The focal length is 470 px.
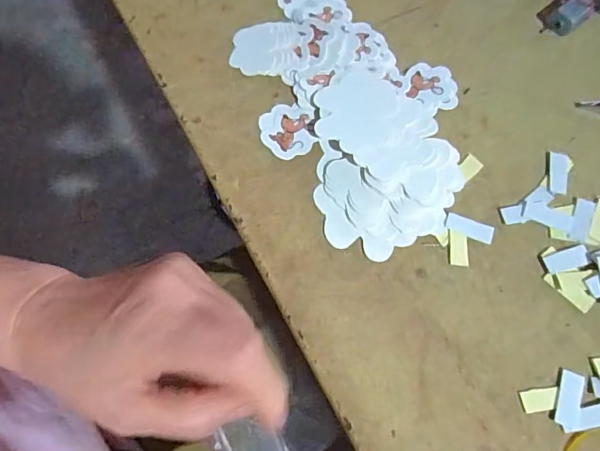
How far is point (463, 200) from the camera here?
0.287 m

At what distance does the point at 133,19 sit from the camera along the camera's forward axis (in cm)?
34.4

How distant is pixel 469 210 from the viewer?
285 millimetres

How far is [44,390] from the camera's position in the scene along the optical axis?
0.299 m

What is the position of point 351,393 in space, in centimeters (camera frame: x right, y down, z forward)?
(2.7, 8.8, 24.7)

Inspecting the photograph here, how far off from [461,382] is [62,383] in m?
0.197

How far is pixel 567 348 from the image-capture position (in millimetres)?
253

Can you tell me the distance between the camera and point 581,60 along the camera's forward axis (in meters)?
0.327

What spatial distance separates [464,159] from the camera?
0.299 m

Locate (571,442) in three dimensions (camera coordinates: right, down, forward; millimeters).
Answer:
(137, 109, 236)

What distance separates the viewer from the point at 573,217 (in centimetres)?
28.1

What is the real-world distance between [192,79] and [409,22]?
6.48 inches

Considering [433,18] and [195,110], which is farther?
[433,18]

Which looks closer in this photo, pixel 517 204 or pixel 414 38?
pixel 517 204

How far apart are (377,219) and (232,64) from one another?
0.149 meters

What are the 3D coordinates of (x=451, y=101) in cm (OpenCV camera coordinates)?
(10.2, -8.3, 31.4)

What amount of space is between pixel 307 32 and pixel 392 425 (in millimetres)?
254

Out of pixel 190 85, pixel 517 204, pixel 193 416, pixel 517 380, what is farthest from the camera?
pixel 190 85

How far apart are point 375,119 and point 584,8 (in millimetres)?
176

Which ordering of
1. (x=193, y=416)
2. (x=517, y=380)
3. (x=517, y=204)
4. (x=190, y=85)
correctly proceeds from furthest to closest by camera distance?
(x=190, y=85)
(x=517, y=204)
(x=517, y=380)
(x=193, y=416)

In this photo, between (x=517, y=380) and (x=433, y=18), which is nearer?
(x=517, y=380)

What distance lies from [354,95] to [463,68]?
0.288 feet

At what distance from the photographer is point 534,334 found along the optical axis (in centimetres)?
25.6
